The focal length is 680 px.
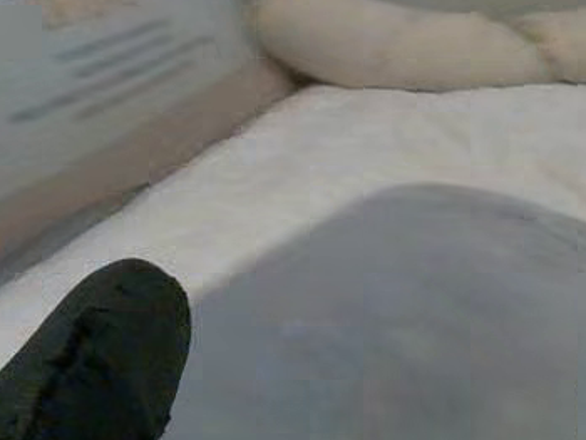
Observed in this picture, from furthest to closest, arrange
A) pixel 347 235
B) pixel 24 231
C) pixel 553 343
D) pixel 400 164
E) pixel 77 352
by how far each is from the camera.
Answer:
1. pixel 400 164
2. pixel 24 231
3. pixel 347 235
4. pixel 553 343
5. pixel 77 352

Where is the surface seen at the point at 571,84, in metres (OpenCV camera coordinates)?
(0.429, -0.209, 1.018)

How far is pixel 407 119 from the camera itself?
38.05 inches

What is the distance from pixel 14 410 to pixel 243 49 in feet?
3.603

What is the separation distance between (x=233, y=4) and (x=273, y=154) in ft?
1.132

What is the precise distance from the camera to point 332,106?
1.078 m

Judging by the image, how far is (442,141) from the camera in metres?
0.873

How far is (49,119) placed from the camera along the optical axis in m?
0.749

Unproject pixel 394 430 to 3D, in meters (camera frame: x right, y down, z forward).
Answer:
(0.037, 0.077, 0.244)

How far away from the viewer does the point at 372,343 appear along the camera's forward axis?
0.890 ft

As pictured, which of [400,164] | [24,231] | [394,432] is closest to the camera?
[394,432]

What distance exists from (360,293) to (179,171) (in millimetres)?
645

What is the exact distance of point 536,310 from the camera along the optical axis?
29.5 centimetres

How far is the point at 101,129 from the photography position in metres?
0.805

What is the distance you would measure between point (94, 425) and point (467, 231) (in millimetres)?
286

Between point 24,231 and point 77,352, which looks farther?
point 24,231

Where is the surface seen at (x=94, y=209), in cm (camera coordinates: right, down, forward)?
(-22.1, -1.1, 79.7)

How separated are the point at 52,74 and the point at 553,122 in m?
0.608

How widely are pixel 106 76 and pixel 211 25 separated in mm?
267

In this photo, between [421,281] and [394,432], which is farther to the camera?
[421,281]

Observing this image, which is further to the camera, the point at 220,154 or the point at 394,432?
the point at 220,154

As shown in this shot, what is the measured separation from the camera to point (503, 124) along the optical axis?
2.928 feet

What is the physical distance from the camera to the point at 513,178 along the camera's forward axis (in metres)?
0.746
